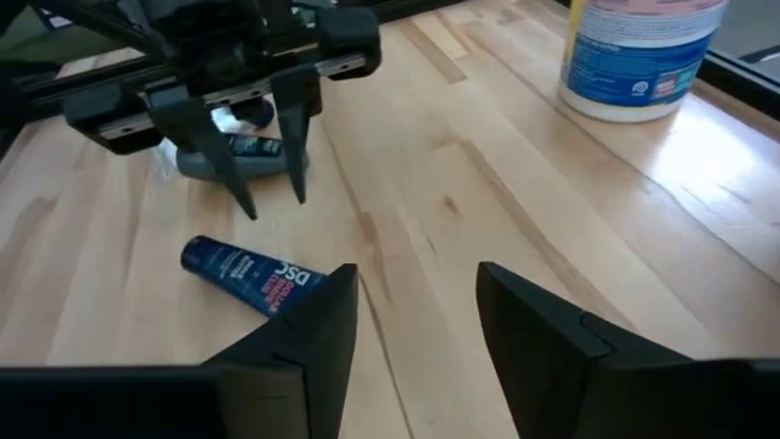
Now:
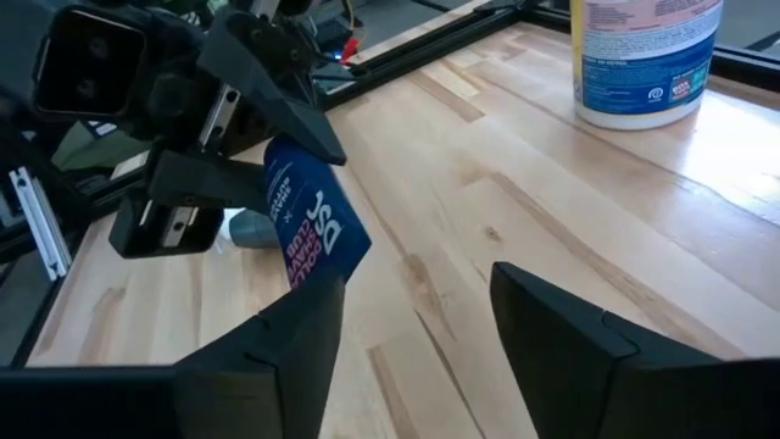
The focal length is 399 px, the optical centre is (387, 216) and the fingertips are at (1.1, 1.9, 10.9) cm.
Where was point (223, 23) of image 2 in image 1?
out of view
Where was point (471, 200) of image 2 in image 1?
[436, 166]
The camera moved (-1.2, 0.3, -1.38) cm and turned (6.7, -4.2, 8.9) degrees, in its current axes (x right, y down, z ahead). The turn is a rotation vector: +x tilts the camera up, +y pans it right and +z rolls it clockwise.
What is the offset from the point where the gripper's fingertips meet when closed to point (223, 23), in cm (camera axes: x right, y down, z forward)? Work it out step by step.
Match in image 1: out of view, so can't triangulate
Depth by eye ≈ 16.6 cm
Right of the camera = (x - centre x) × depth / focal length = (223 - 387) × 16.6 / 399 = -6.8 cm
Down from the camera = (y - centre y) × depth / focal length = (23 - 216) × 16.6 / 399 = -8.0 cm
From the fingertips = (right, down, depth) - fingertips = (-6.8, -8.0, 16.6) - (1.1, 1.9, 10.9) = (-7.9, -9.9, 5.7) cm
If I closed now, would that point be between the fingertips? no
